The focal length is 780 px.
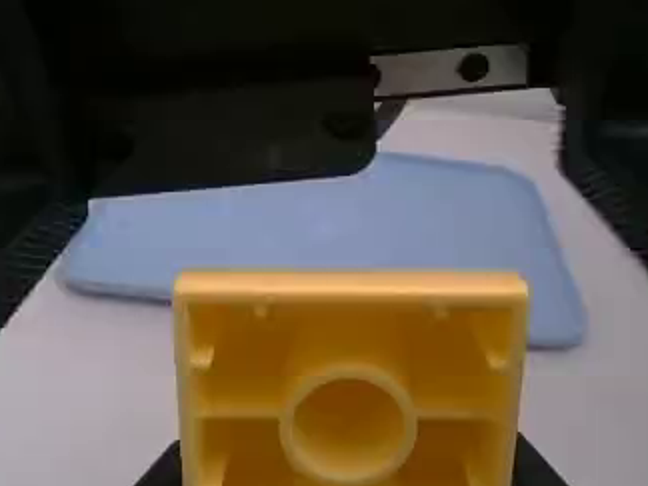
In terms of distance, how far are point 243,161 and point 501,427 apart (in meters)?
0.075

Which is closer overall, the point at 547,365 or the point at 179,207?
the point at 547,365

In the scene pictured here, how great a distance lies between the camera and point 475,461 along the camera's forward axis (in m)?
0.079

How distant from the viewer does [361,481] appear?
0.076 meters

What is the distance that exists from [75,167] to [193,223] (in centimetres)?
51.7

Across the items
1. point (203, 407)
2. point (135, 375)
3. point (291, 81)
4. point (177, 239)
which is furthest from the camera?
point (177, 239)

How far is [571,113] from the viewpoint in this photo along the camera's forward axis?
0.124m

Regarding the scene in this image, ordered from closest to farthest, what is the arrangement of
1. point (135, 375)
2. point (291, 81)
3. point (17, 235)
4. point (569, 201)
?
point (17, 235)
point (291, 81)
point (135, 375)
point (569, 201)

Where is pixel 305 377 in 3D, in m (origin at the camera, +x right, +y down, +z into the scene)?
(-0.002, 0.012, 0.074)

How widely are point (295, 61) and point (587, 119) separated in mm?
48

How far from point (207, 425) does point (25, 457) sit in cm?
39.2

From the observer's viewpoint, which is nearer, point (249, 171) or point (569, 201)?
point (249, 171)

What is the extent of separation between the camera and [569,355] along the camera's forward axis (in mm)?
553

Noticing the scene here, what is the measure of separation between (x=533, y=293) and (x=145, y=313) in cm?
29.3

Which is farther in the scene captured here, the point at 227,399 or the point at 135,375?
the point at 135,375

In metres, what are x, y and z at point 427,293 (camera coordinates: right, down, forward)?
(0.009, 0.004, 0.071)

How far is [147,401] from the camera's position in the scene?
472 mm

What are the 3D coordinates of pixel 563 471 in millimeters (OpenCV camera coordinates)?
(139, 132, 460)

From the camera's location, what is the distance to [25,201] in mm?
117

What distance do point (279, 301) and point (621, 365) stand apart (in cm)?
52.9

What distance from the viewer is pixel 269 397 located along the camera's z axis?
76 mm

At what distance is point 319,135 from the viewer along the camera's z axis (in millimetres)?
134

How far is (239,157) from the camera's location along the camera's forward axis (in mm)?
136
